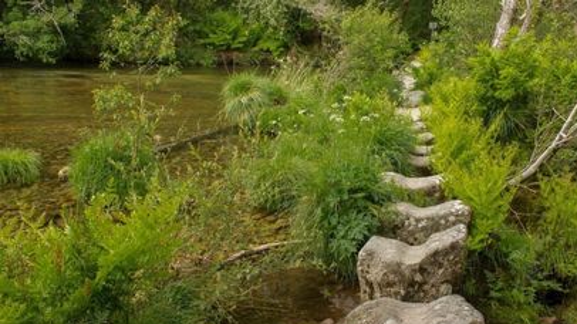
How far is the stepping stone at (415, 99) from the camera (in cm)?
1147.7
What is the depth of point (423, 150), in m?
7.95
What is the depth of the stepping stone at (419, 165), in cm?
755.1
